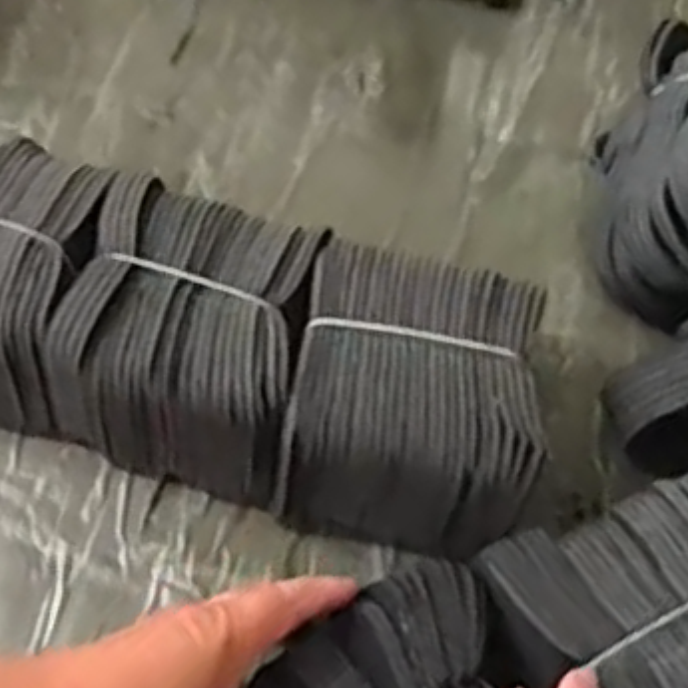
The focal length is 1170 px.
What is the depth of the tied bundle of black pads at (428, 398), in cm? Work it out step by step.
Edges: (407, 255), (409, 551)
Physical size ≈ 14.9 cm
Size in pixels = √((409 − 407)² + (551 − 255)²) = 296 px
Depth = focal length × physical size / size in pixels = 1170 × 14.9 / 296 = 58.9 cm
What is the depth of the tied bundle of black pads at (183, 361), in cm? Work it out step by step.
Edges: (225, 204), (141, 474)
Physical size ≈ 14.6 cm
Size in pixels = √((225 − 141)² + (474 − 204)²) = 283 px
Depth = focal length × physical size / size in pixels = 1170 × 14.6 / 283 = 60.4 cm
